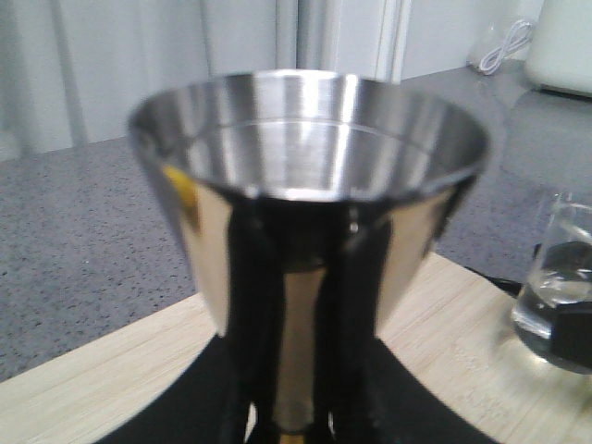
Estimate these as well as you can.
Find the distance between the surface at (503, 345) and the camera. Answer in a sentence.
The distance from the camera to the surface at (503, 345) comes out to 0.240 metres.
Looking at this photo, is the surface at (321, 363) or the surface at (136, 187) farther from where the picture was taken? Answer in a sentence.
Of the surface at (321, 363) and the surface at (136, 187), the camera is farther from the surface at (136, 187).
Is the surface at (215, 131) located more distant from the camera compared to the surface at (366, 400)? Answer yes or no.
yes
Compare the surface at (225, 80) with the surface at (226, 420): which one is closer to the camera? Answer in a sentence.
Between the surface at (225, 80) and the surface at (226, 420), the lens is nearest to the surface at (226, 420).
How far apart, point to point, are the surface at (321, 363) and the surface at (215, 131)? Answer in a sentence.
Measured point to point, the surface at (321, 363) and the surface at (215, 131) are 0.057 metres apart.
